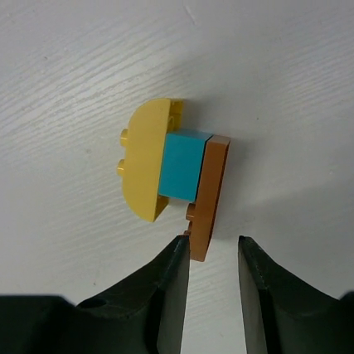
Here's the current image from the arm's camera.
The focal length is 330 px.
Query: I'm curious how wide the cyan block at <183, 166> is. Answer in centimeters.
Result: 1.9 cm.
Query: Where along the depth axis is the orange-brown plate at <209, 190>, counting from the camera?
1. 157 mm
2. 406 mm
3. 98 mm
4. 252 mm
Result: 1
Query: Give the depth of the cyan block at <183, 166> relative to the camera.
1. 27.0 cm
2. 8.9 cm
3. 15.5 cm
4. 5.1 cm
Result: 3
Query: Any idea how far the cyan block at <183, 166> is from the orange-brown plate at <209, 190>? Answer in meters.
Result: 0.017 m.
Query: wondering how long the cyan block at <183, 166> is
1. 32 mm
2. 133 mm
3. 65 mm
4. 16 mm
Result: 1
